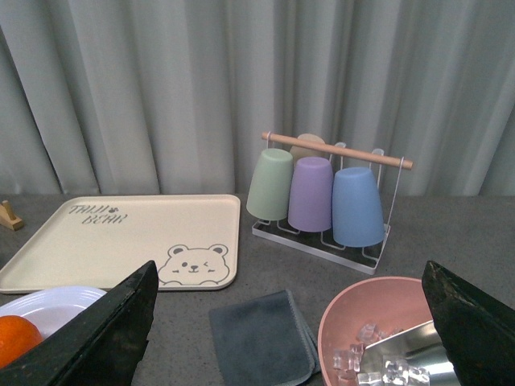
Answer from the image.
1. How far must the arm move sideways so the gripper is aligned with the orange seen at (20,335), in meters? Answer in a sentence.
The left/right displacement of the orange seen at (20,335) relative to the tool tip is 0.274 meters left.
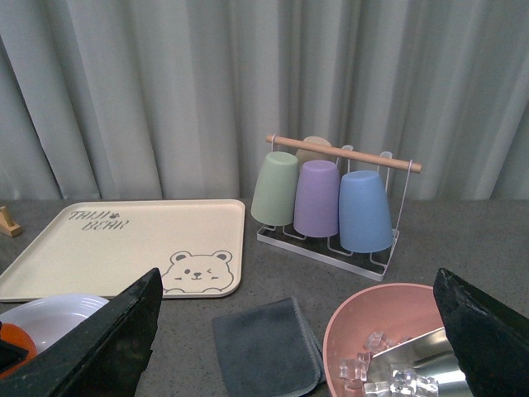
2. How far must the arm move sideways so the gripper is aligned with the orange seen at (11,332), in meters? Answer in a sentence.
The left/right displacement of the orange seen at (11,332) relative to the tool tip is 0.288 meters left.
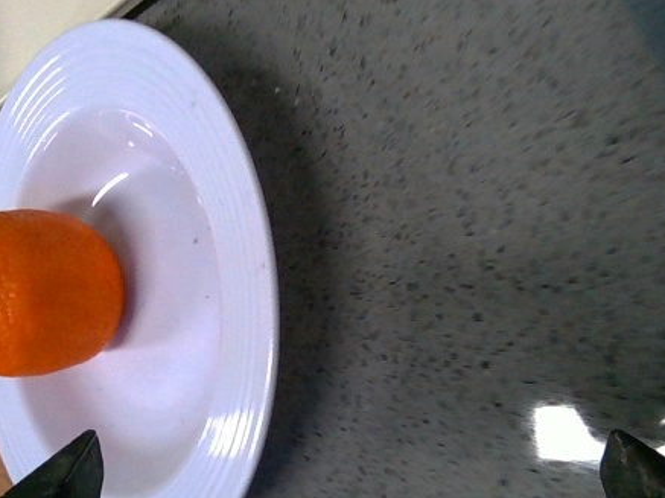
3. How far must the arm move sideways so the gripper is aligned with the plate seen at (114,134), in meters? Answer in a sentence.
The left/right displacement of the plate seen at (114,134) relative to the tool tip is 0.083 meters left.
